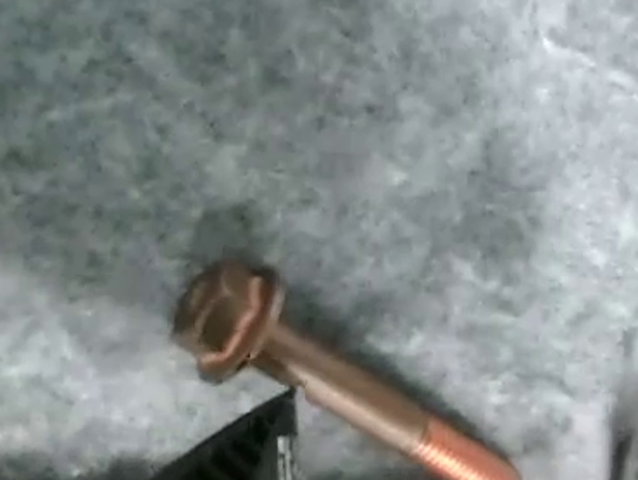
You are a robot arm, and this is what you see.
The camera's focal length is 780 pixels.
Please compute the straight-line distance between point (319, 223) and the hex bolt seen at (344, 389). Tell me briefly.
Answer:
roughly 28 millimeters
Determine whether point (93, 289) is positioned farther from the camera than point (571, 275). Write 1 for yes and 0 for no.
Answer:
0
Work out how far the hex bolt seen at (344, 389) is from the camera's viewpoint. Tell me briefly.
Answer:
Estimated at 126 millimeters.
